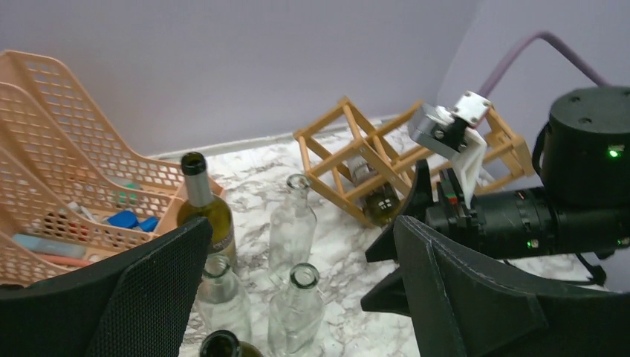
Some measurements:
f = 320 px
Along the viewing direction, how far away is point (368, 17)? No need to be exact.
Answer: Around 73 cm
Point (368, 17) is how far from point (177, 46)? No need to be exact.
Answer: Around 42 cm
Is point (535, 282) farther from the camera than point (16, 284), or is it the other way around?
Answer: Point (16, 284)
Tell me the distance from the camera to point (177, 46). No need to be exact.
Answer: Around 61 cm
Out of point (132, 227) and point (437, 56), which one is the farther away?
Answer: Point (437, 56)
